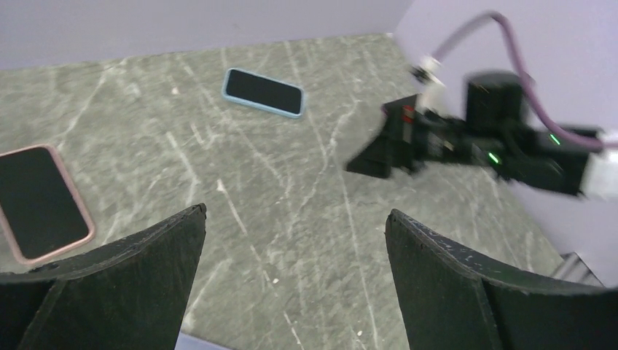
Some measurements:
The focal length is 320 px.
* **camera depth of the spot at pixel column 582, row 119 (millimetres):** 603
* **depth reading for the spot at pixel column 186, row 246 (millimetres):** 124
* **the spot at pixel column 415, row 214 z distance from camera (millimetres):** 589
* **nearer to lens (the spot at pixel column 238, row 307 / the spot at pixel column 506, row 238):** spot at pixel column 238, row 307
